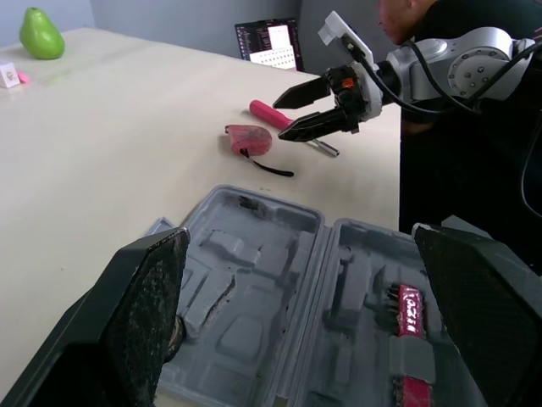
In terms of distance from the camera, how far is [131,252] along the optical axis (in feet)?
0.244

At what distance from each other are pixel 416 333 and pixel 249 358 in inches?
4.59

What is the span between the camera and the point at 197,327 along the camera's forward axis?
227mm

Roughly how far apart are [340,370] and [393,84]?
10.83 inches

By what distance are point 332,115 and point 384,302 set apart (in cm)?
20.8

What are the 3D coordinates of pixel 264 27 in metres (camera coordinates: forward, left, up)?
(1.000, 0.028, 0.522)

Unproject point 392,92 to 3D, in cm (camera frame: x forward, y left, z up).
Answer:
(34.1, -12.1, 11.1)

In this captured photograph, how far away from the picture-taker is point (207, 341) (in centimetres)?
22.2

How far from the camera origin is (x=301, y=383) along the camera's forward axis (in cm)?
20.2

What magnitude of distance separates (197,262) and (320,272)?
100 millimetres

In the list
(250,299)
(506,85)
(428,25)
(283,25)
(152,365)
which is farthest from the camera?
(283,25)

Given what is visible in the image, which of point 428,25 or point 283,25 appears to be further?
point 283,25

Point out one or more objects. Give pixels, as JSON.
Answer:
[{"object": "pink-handled screwdriver", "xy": [271, 113]}]

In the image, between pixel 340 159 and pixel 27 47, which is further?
pixel 27 47

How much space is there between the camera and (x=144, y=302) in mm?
69

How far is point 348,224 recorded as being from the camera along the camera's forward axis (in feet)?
1.051

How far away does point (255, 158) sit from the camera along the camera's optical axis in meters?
0.428

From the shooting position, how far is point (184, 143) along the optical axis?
1.444ft
